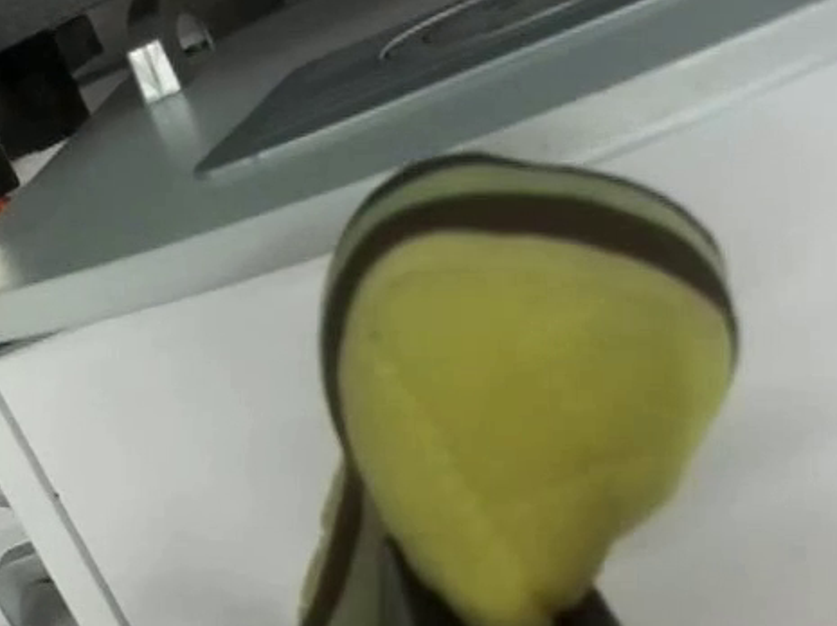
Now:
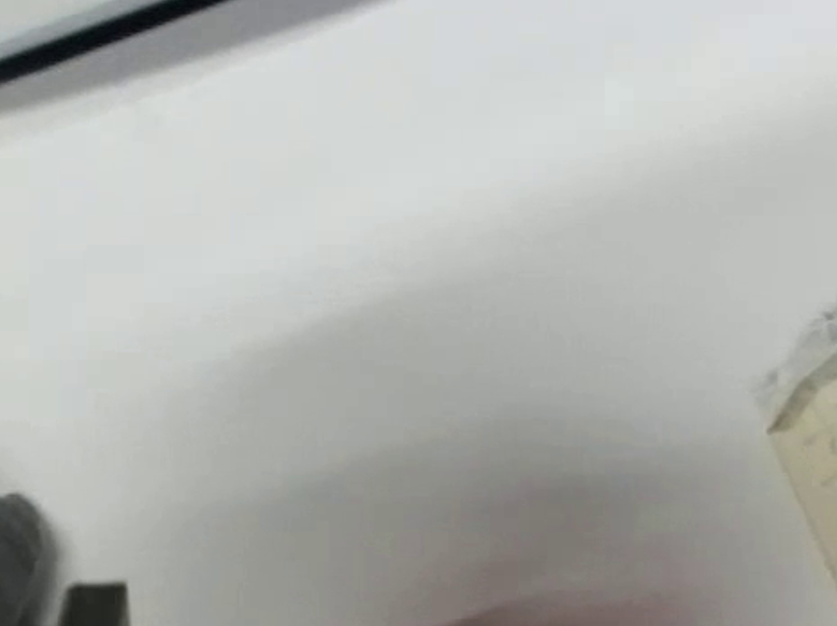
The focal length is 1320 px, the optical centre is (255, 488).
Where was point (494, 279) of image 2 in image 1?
[789, 388]
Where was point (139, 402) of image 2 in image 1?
hidden
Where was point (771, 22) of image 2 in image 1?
out of view
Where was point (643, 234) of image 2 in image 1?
out of view
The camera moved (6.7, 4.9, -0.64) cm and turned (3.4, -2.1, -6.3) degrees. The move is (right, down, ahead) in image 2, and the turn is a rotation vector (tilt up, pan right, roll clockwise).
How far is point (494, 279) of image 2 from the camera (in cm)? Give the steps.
In image 1: (789, 388)
Lens distortion: small
Corrected for the turn = (789, 388) rotated by (-3.4, 2.1, 6.3) degrees = (849, 528)
Shift in x = 849 - 494 = 355 px
Pixels from centre = 849 - 255 = 594 px
Depth = (focal length · move right - pixels from centre · move ahead) / shift = (1320 · 6.7 - 594 · (-0.64)) / 355 = (8844 - (-380.16)) / 355 = 9224.16 / 355 = 26.0 cm
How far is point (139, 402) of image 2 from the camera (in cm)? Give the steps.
In image 1: hidden, so can't triangulate
Depth ≈ 28.0 cm
